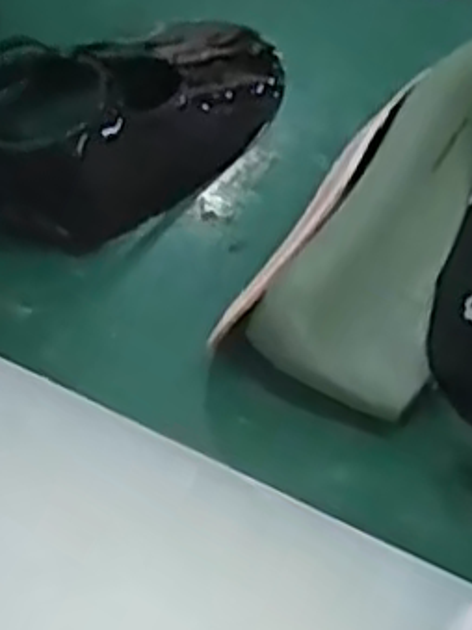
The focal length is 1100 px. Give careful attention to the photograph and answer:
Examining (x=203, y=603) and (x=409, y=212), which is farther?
(x=409, y=212)

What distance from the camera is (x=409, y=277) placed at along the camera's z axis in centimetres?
52.0

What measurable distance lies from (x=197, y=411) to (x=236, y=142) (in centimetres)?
17.9

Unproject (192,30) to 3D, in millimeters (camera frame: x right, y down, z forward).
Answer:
(-27, -177, 681)

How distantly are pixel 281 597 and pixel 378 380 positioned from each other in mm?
111

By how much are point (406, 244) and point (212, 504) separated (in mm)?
161

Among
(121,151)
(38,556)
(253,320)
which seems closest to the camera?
(38,556)

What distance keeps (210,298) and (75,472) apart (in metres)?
0.156

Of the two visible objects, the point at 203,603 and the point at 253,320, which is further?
the point at 253,320

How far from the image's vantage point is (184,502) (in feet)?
1.453

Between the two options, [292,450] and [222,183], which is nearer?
[292,450]

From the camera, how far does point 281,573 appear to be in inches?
17.42

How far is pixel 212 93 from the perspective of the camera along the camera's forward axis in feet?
2.020

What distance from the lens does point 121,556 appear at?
1.440 ft

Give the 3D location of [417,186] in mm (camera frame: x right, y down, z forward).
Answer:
(85, -61, 532)

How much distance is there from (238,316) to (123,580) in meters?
0.133

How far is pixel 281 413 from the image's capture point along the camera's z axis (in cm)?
52.1

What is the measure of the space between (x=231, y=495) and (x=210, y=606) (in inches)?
1.76

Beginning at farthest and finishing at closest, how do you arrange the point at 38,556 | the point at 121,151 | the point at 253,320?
the point at 121,151, the point at 253,320, the point at 38,556

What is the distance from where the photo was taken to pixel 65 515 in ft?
1.429

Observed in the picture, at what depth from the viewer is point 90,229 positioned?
0.576 metres

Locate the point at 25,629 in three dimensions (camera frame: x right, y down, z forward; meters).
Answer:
(-0.083, 0.124, 0.432)

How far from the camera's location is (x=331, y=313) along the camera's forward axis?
1.661ft
